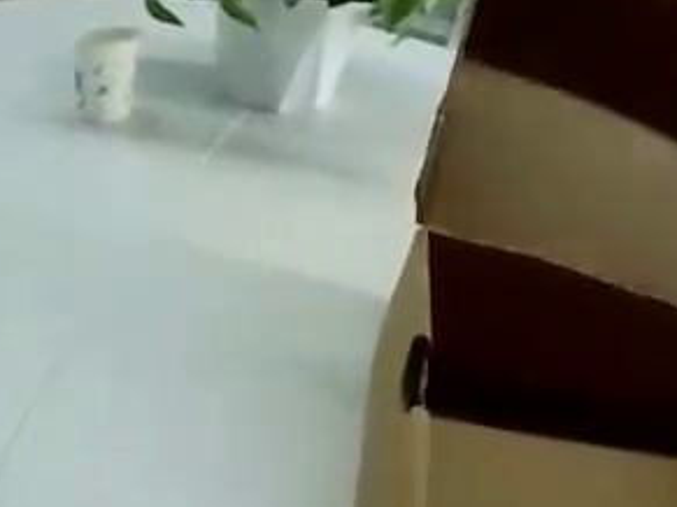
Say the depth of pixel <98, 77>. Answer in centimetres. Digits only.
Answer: 39.1
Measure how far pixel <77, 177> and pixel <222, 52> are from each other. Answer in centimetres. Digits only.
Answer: 20.7
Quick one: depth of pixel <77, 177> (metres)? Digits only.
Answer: 0.353
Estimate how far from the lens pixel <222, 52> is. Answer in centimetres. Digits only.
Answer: 47.4
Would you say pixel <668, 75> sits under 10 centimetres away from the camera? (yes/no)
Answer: No.
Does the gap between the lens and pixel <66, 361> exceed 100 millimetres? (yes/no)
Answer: Yes.
